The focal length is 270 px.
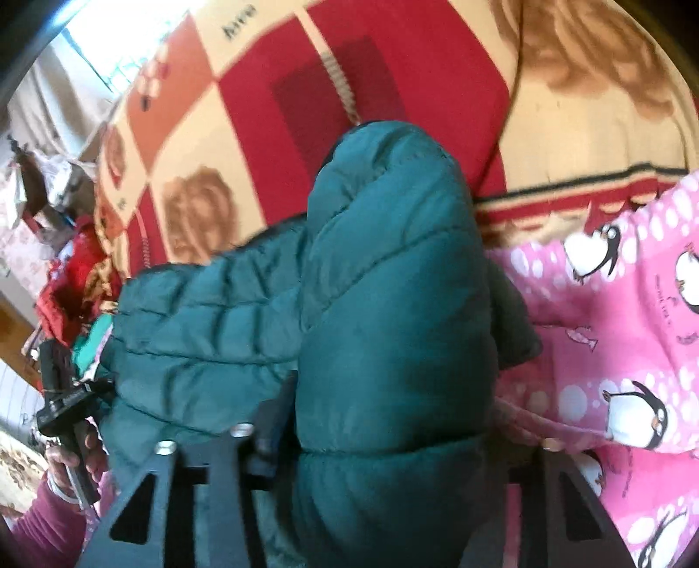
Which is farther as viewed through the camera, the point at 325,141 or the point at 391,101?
the point at 325,141

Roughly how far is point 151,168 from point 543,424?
1.894 ft

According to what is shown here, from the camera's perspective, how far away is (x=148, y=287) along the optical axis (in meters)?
0.214

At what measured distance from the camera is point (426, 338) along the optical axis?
0.230 ft

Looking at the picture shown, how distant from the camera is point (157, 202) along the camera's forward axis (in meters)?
0.350

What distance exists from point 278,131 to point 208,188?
13.0 centimetres

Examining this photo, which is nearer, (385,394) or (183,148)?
(385,394)

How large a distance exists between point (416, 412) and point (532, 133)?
0.202 m

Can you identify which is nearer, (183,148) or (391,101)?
(391,101)

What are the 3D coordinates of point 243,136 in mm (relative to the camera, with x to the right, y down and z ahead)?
(-115, -183, 227)

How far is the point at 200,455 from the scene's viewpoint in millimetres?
65

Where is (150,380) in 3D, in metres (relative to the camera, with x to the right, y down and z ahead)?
(-0.139, 0.049, 0.143)

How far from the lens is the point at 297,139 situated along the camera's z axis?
0.208m

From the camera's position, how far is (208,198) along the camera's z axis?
0.934 feet

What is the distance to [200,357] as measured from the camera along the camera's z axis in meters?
0.149

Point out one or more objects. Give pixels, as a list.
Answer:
- maroon sleeve (45, 521)
- penguin blanket (612, 328)

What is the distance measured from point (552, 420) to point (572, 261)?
10.1cm

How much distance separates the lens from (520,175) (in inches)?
5.84
